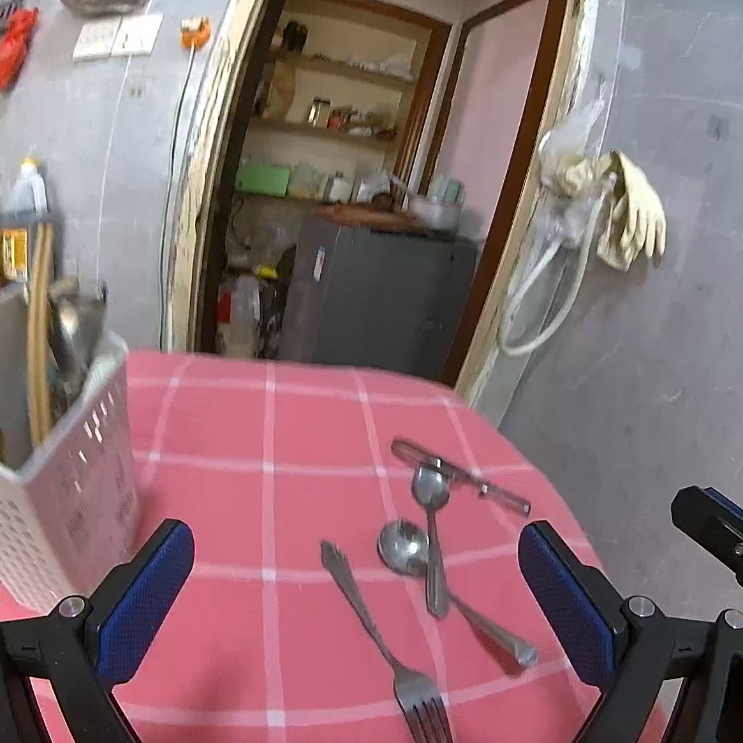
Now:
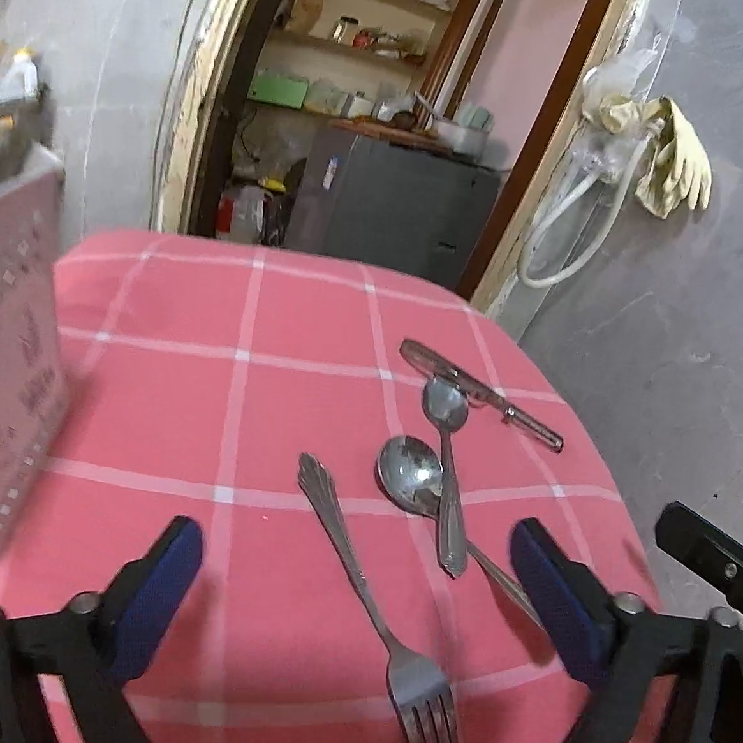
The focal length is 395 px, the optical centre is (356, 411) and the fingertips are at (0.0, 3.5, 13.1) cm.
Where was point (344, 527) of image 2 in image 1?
[357, 589]
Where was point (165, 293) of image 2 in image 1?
[198, 416]
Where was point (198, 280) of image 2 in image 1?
[223, 404]
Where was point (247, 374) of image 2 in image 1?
[273, 482]
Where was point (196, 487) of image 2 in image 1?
[248, 570]
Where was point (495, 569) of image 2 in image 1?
[471, 611]
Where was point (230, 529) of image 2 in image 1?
[276, 600]
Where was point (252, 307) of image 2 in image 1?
[270, 424]
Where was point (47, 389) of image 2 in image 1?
[129, 506]
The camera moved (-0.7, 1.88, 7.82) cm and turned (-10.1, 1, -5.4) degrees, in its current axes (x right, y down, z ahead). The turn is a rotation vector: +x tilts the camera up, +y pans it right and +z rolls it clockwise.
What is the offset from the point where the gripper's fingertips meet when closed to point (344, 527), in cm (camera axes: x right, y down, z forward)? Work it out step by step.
Same point in image 1: (357, 589)
Lens distortion: too large to triangulate
Depth ≈ 18.7 cm
Right of the camera ≈ -0.6 cm
Down from the camera ≈ 5.7 cm
Offset = (right, down, depth) - fingertips = (-0.6, 5.7, 18.7) - (0.0, 3.5, 13.1) = (-0.6, 2.2, 5.6) cm
Between the fingers? no
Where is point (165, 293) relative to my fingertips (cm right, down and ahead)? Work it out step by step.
Same point in image 1: (198, 416)
Lens distortion: too large to triangulate
Depth ≈ 26.3 cm
Right of the camera ≈ -14.4 cm
Down from the camera ≈ -8.9 cm
Offset = (right, down, depth) - fingertips = (-14.4, -8.9, 26.3) - (0.0, 3.5, 13.1) = (-14.4, -12.4, 13.2) cm
Between the fingers? no
